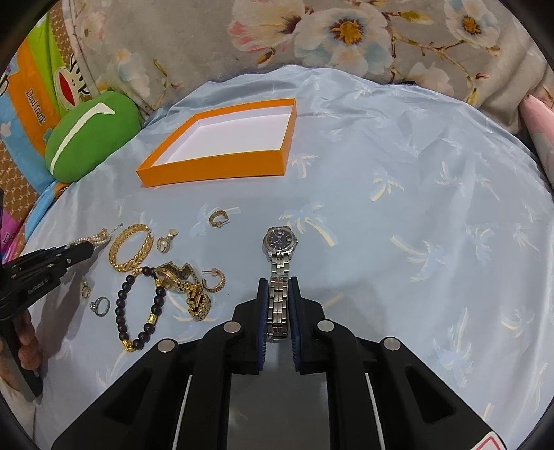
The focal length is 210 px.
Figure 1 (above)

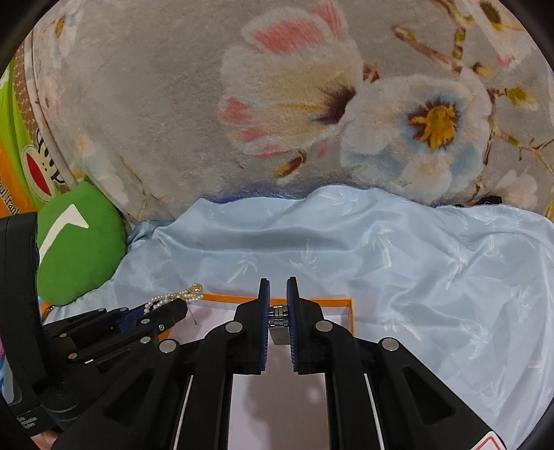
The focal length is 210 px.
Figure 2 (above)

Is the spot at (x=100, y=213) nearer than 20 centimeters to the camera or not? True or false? false
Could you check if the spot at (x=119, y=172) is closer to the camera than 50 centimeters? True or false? true
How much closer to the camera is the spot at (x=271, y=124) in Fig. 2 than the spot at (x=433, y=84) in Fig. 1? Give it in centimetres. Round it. 9 centimeters
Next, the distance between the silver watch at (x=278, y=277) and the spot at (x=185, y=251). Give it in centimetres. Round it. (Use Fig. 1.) 9 centimeters
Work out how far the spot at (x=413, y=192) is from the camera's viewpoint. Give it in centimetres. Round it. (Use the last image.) 25 centimeters
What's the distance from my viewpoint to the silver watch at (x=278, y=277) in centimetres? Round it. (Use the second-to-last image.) 14 centimeters
